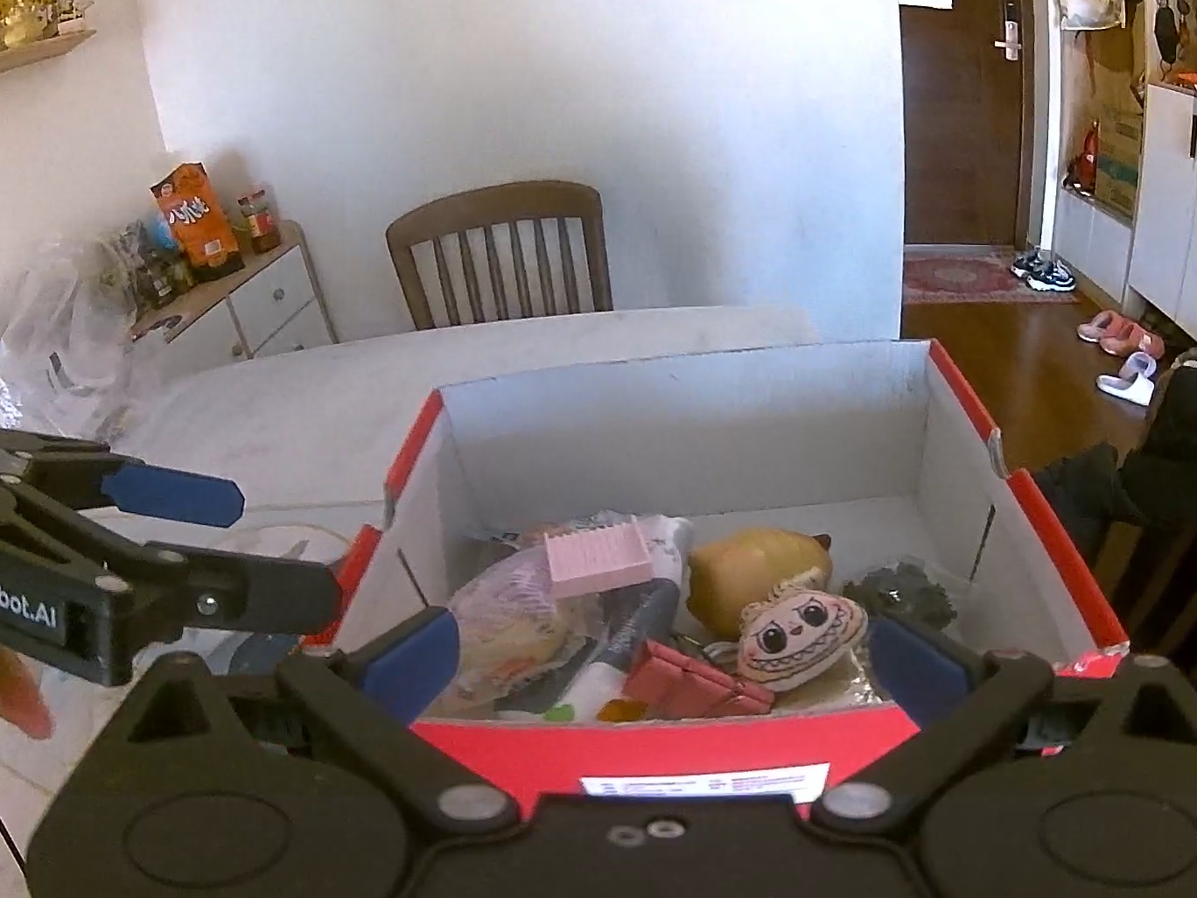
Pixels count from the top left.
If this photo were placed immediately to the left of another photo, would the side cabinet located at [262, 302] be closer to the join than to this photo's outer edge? No
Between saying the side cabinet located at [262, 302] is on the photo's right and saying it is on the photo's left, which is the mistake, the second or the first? The first
